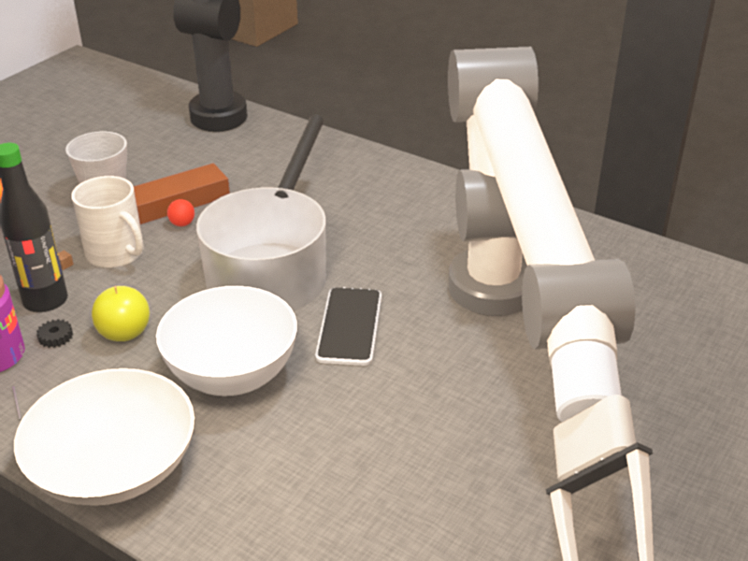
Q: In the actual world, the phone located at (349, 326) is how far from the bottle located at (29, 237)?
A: 0.42 m
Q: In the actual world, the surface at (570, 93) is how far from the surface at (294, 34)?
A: 1.07 m
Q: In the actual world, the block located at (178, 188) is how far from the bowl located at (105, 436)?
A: 0.48 m
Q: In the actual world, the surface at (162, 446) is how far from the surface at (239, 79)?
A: 2.46 m
